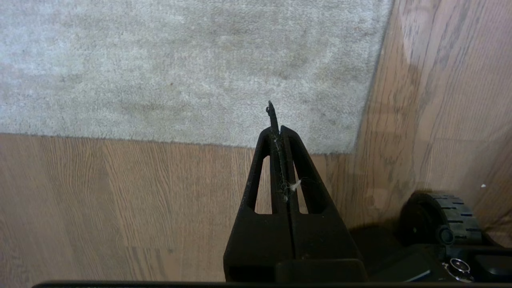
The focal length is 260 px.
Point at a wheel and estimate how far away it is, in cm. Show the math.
Position in the image: (438, 221)
Opposite edges: (400, 218), (474, 217)
Apparent span = sqrt((474 - 400)**2 + (218 - 217)**2) = 74 px
Actual span ~ 13.4 cm
Depth = focal length * actual span / apparent span = 260 * 13.4 / 74 = 47.1 cm
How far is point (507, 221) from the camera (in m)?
0.56
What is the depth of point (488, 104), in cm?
45.1
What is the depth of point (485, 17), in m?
0.40
